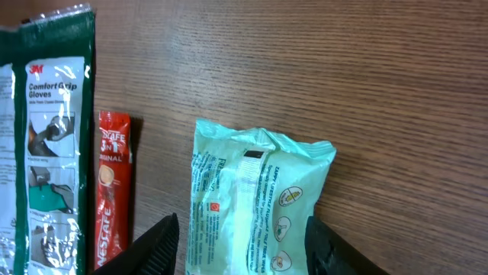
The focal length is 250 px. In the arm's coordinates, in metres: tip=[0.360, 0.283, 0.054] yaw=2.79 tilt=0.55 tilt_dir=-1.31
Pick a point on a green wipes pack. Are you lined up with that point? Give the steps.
Green wipes pack: pixel (260, 171)
Where the gripper would land: (260, 209)
Offset right in the picture: about 0.001 m
Offset up in the picture: about 0.018 m
Picture right, in the arm's axes = (cos(yaw), sin(yaw)) = (cos(2.79), sin(2.79)) = (-0.939, 0.344)
Picture up, in the arm's axes = (-sin(yaw), cos(yaw)) = (-0.344, -0.939)
Move = offset right * picture right + offset up * picture up = 0.001 * (-0.939, 0.344) + 0.018 * (-0.344, -0.939) = (-0.007, -0.017) m
Target = tip + move = (0.360, 0.283) + (-0.007, -0.017) = (0.353, 0.266) m
Length of the move = sqrt((-0.007)^2 + (-0.017)^2) = 0.018 m
Lined up (within 0.02 m)? 0.018 < 0.02, so yes
